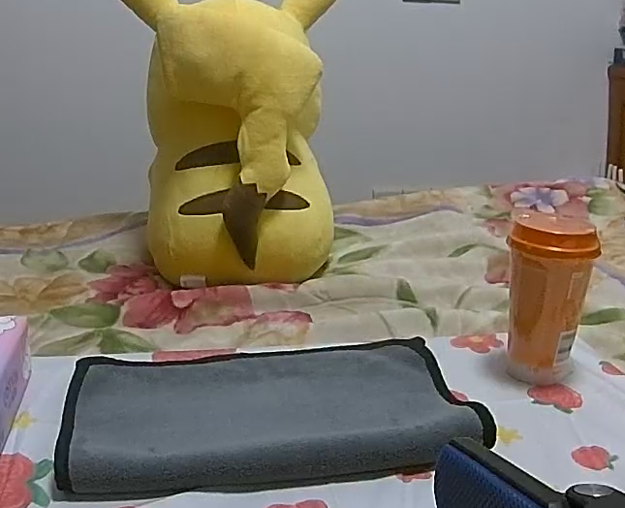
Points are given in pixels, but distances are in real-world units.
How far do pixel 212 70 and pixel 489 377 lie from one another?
444mm

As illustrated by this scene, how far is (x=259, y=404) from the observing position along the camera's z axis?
1.741ft

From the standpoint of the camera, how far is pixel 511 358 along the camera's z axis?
61.0cm

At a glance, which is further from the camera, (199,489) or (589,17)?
(589,17)

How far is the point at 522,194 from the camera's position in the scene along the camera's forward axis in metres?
1.223

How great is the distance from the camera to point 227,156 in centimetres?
83.9

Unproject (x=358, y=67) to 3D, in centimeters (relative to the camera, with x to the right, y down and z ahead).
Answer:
(12.7, -48.8, 185.5)

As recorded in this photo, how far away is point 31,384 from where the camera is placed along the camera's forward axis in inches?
22.27

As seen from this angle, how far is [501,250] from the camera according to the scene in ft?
3.297

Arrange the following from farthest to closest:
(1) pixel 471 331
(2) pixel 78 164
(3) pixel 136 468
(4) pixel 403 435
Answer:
1. (2) pixel 78 164
2. (1) pixel 471 331
3. (4) pixel 403 435
4. (3) pixel 136 468

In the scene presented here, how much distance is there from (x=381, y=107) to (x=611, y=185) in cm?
81.3

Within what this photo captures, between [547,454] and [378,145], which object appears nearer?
[547,454]

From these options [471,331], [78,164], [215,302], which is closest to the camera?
[471,331]

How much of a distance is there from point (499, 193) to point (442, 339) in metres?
0.607

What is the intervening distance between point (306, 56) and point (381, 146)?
1.130 meters

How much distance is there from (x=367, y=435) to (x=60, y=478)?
202 millimetres

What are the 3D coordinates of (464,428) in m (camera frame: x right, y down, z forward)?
(0.106, 0.118, 0.477)

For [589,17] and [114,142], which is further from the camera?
[589,17]

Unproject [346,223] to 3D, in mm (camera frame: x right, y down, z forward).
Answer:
(52, -46, 1100)

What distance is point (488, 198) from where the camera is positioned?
1.199 meters

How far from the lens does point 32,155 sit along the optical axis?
1730mm

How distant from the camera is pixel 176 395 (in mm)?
545

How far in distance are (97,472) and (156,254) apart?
0.480 meters
